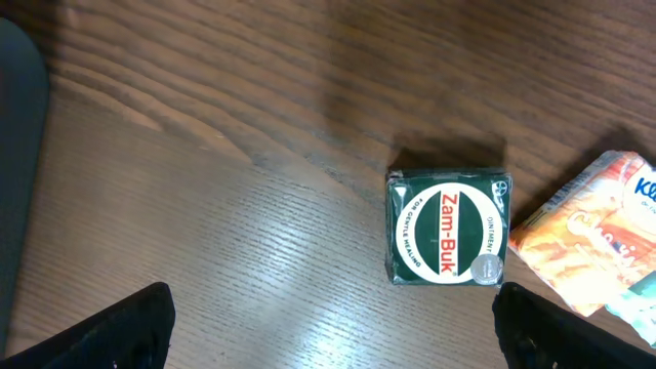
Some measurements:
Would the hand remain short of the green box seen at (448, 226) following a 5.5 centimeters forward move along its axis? Yep.
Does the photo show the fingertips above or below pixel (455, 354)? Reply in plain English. The fingertips appear above pixel (455, 354) in the photo.
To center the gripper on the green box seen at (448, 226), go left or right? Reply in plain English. Right, that's it.
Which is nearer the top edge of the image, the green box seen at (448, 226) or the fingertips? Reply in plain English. The green box seen at (448, 226) is closer to the top edge than the fingertips.
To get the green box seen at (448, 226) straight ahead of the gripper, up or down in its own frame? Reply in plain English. Move the gripper down.
